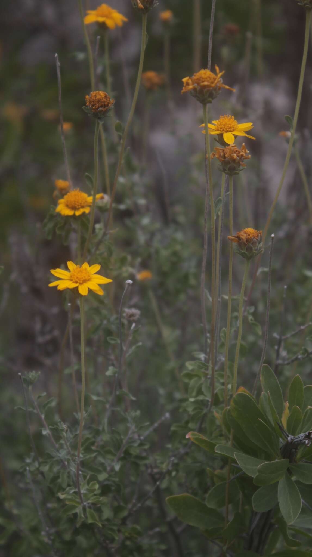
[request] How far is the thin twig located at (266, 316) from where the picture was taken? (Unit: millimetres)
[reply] About 555 mm.
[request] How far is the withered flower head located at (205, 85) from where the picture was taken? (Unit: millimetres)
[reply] About 514 mm.
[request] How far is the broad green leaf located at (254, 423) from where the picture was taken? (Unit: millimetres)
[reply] About 547 mm.
